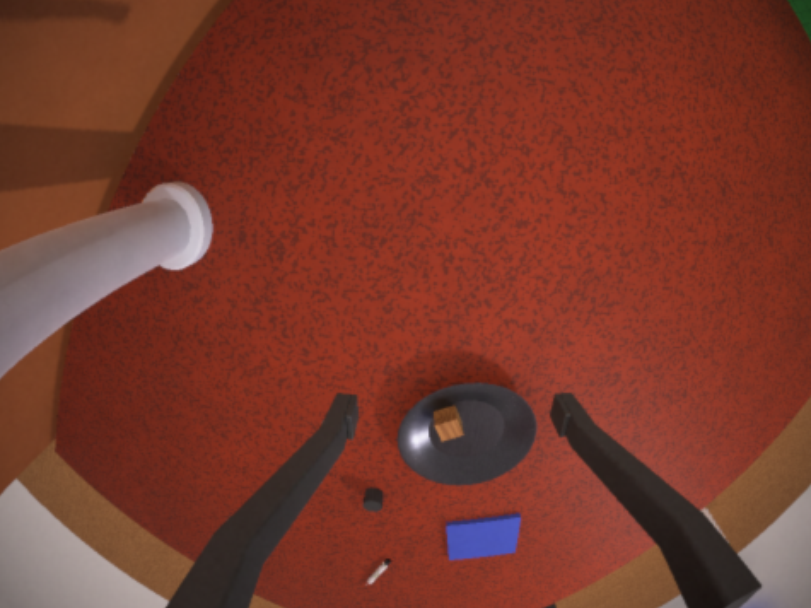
> You're trying to reach the plate at column 484, row 443. Move left or right?
Right
> camera image wise should i go up or down to be aiming at the plate at column 484, row 443
Down
> Report the horizontal and vertical correction that brings the gripper in line with the cap at column 373, row 499. Use centimeters.
7.1 centimeters to the left; 30.0 centimeters down
> From the tips of the fingers, how far is it to the cube at column 448, row 422, in centimeters?
24.2 centimeters
> how far till the fingertips are even with the plate at column 484, row 443
Use centimeters.
21.4 centimeters
> Does reaching the surface at column 670, row 113 mean moving the hand left or right?
Right
> How much should the hand move up or down, in its own frame, to line up with the surface at column 670, row 113, in centimeters?
17.1 centimeters up
